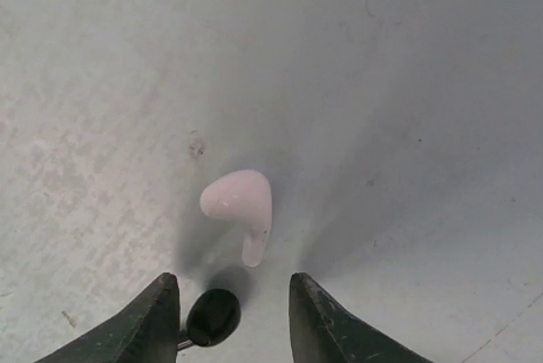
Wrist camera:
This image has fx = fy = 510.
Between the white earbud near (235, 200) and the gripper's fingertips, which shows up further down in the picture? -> The gripper's fingertips are further down in the picture.
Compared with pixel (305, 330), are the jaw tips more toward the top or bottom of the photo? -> The jaw tips are nearer the top of the photo than pixel (305, 330).
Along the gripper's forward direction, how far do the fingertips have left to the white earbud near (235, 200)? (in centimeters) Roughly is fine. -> The axial distance from the jaws to the white earbud near (235, 200) is 1cm.
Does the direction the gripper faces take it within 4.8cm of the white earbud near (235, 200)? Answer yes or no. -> yes
